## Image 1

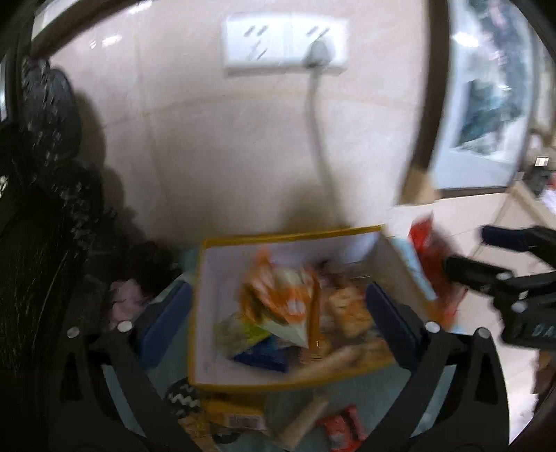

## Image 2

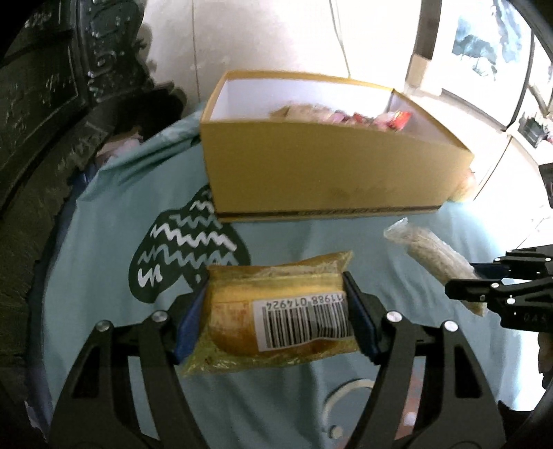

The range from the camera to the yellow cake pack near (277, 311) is 8.8 cm.
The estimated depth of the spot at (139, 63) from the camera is 22.0 cm.
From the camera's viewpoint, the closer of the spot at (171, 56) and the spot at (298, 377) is the spot at (298, 377).
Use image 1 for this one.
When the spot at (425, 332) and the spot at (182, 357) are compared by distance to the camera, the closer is the spot at (425, 332).
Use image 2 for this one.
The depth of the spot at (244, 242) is 22.0 cm.
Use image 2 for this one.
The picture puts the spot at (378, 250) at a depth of 22.1 cm.
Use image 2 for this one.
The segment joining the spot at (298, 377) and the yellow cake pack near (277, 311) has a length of 10.4 cm.
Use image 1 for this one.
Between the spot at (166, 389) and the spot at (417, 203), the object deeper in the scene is the spot at (417, 203).
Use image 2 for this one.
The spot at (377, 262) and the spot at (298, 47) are 39.8 cm apart.
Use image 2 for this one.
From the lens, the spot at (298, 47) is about 30.9 cm away.
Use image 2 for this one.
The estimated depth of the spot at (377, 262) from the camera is 21.2 cm.
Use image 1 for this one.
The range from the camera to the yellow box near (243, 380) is 25.6 cm.
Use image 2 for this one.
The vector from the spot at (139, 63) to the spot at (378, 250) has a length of 44.7 cm.
